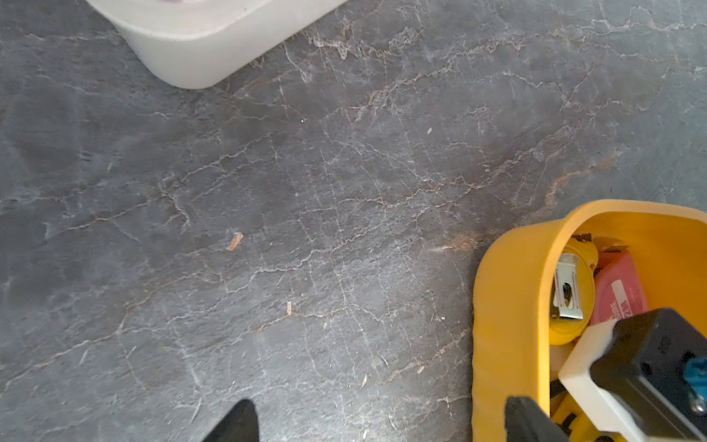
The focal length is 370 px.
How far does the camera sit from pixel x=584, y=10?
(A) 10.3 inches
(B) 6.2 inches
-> A
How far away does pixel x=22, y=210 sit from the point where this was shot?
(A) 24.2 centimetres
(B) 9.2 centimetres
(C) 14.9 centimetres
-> C
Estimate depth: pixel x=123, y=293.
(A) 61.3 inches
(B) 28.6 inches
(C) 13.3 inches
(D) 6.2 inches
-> D
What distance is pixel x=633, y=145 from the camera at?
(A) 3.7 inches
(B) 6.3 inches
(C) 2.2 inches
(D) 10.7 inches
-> D
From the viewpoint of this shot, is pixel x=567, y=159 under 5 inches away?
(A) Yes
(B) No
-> B
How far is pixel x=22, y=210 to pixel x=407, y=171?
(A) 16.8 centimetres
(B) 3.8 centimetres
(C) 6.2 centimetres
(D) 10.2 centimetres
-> A
